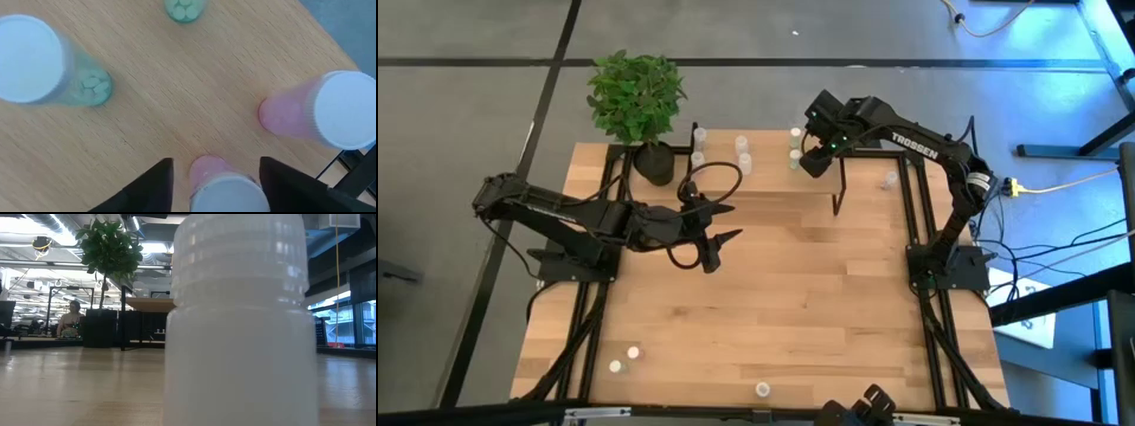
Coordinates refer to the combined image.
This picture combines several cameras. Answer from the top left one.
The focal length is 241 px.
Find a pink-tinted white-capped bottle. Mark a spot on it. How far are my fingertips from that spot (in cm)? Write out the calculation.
Where the fingertips would meet: pixel (220, 167), depth ≈ 10.9 cm
Pink-tinted white-capped bottle: pixel (227, 206), depth ≈ 7.2 cm
Forward = object depth - fingertip depth = 7.2 - 10.9 = -3.7 cm
Right of the fingertips ≈ -0.1 cm
Down from the fingertips ≈ 0.5 cm
Total distance = sqrt(forward^2 + right^2 + down^2) = sqrt((-3.7)^2 + (-0.1)^2 + 0.5^2) = 3.7 cm
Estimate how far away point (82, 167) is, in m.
0.133
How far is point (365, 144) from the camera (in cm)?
7.7
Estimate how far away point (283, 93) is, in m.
0.108
